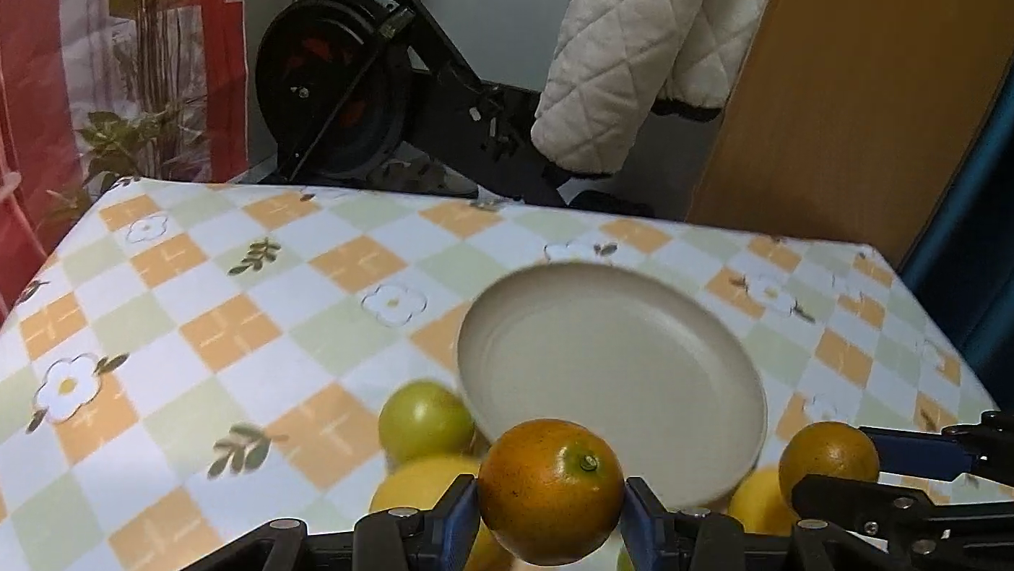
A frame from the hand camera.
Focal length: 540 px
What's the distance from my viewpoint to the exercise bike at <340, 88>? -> ~41.2 in.
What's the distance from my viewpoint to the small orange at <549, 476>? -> ~5.4 in.
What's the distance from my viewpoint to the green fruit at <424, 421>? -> ~9.9 in.
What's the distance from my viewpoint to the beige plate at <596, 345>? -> ~14.2 in.
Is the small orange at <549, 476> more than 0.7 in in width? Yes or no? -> Yes.
